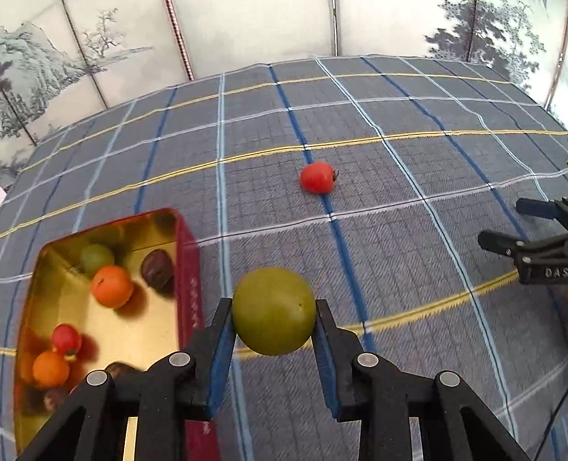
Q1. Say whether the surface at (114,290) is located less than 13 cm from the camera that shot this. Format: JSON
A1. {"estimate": false}

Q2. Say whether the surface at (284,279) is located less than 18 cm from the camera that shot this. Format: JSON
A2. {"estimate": true}

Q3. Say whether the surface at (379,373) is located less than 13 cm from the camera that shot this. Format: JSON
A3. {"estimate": true}

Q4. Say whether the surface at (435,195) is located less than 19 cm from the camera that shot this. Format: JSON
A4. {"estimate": false}

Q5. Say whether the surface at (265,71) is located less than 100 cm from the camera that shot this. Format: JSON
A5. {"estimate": true}

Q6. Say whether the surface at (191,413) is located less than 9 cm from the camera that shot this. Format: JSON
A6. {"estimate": true}

